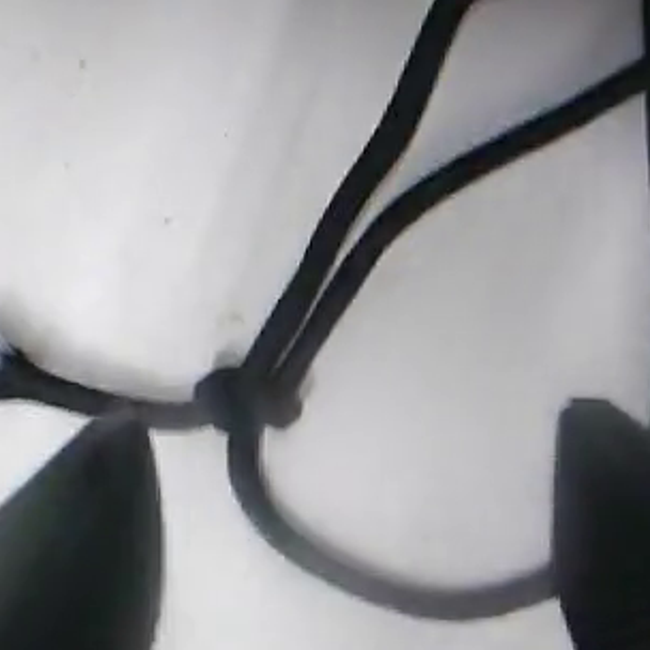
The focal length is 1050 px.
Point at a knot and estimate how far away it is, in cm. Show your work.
Position in the image: (231, 400)
Endpoints: (199, 383), (284, 427)
Size in the image = √((284 − 199)² + (427 − 383)²) = 96 px
Physical size ≈ 2.3 cm
Depth = focal length × physical size / size in the image = 1050 × 2.3 / 96 = 25.2 cm
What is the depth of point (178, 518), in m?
0.262
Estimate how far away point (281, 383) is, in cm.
25.5
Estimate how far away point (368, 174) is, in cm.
25.1
